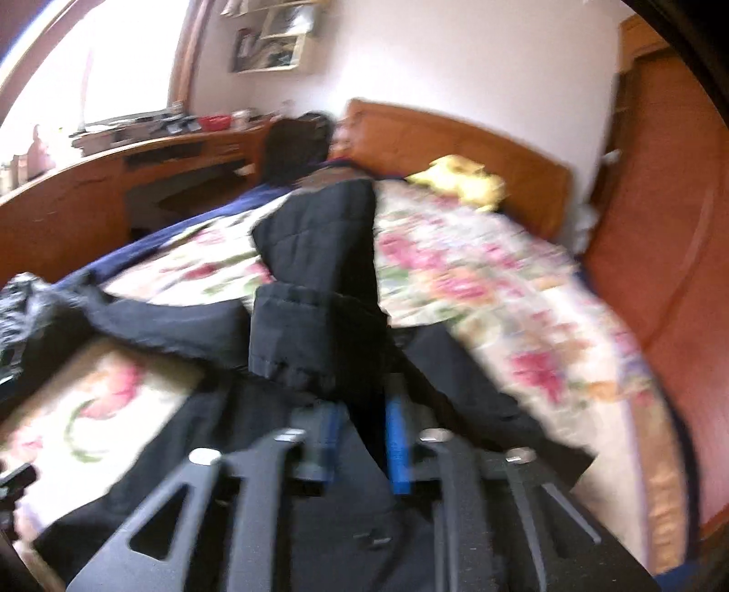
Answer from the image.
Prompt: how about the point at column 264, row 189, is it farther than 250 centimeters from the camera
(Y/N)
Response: N

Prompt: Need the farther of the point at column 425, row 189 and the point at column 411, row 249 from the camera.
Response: point at column 425, row 189

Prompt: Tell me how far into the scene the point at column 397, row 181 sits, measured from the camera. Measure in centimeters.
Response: 135.3

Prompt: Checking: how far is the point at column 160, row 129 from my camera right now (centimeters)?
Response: 89.4

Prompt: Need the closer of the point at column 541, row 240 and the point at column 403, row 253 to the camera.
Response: point at column 403, row 253

